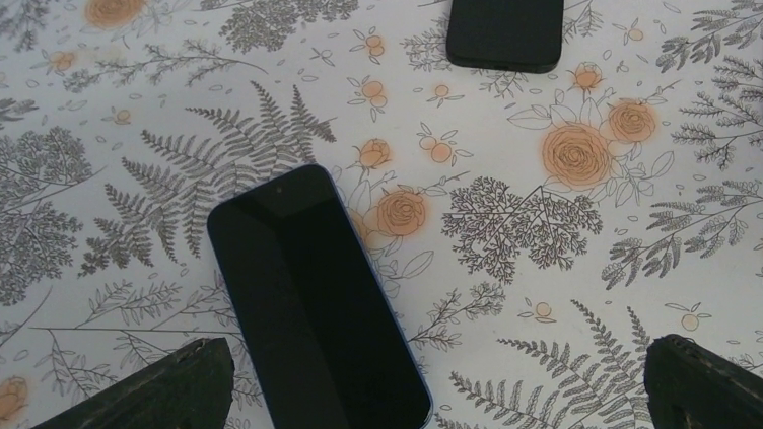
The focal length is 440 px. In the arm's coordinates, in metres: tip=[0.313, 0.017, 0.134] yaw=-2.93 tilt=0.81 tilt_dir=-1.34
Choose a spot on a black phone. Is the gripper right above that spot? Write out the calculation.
Black phone: pixel (342, 382)
Spot straight below the gripper: (444, 371)
Offset right in the picture ≈ -0.047 m
Offset up in the picture ≈ -0.005 m
Picture right, in the arm's axes = (cos(yaw), sin(yaw)) = (cos(-2.93), sin(-2.93)) = (-0.978, -0.210)
Picture up, in the arm's axes = (-sin(yaw), cos(yaw)) = (0.210, -0.978)
Move = offset right * picture right + offset up * picture up = -0.047 * (-0.978, -0.210) + (-0.005) * (0.210, -0.978) = (0.045, 0.015) m
New position = tip + move = (0.313, 0.017) + (0.045, 0.015) = (0.358, 0.032) m
Length of the move = sqrt(0.045^2 + 0.015^2) = 0.047 m
Lined up (within 0.02 m)? 0.047 >= 0.02, so no
